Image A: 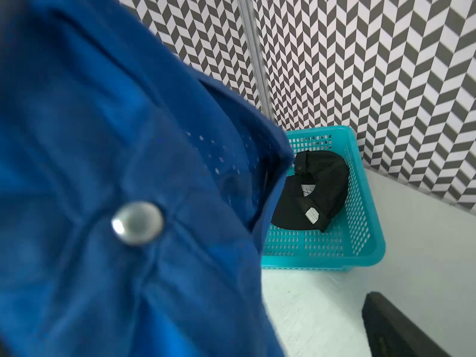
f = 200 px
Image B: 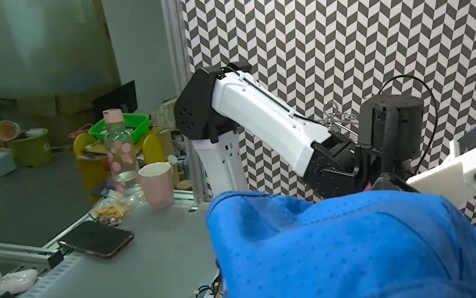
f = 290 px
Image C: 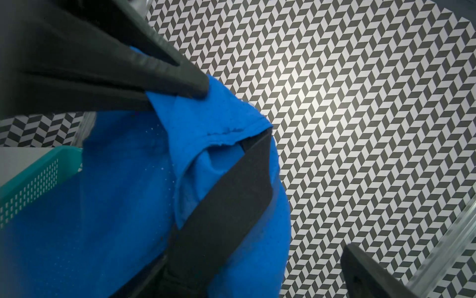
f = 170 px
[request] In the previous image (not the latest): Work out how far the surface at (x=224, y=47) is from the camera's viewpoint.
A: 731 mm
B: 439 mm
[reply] A
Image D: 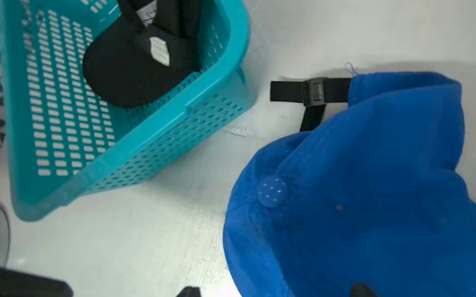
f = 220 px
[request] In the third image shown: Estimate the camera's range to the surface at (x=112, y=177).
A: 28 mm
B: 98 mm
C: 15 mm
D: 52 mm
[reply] B
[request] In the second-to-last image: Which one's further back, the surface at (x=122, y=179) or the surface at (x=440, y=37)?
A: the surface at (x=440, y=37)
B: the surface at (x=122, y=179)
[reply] A
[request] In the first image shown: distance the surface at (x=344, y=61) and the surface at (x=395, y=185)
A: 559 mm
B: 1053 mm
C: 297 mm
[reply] C
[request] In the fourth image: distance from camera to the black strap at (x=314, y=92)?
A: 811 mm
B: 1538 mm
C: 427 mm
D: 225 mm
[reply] D
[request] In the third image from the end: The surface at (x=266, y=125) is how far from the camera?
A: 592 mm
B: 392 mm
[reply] B
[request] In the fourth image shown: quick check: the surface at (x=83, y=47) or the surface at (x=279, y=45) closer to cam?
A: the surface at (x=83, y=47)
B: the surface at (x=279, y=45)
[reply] B
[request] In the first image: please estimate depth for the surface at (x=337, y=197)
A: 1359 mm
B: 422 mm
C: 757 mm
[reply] B
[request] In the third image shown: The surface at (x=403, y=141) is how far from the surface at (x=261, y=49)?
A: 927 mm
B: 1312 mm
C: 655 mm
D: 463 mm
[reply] D
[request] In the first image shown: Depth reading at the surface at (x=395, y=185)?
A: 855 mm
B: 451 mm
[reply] B
